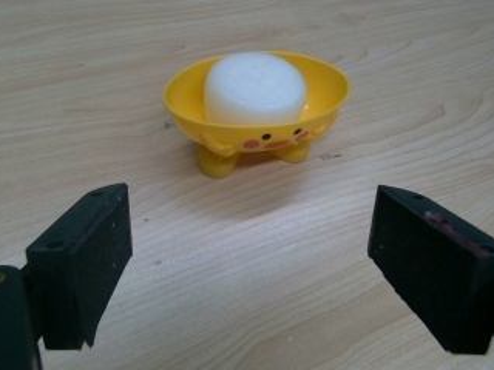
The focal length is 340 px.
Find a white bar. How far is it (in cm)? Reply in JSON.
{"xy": [253, 88], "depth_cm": 20.4}
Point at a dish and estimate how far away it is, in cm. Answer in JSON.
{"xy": [187, 100], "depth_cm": 22.7}
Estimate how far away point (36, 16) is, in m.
0.35
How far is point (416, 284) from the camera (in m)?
0.08
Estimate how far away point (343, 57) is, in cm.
34.8
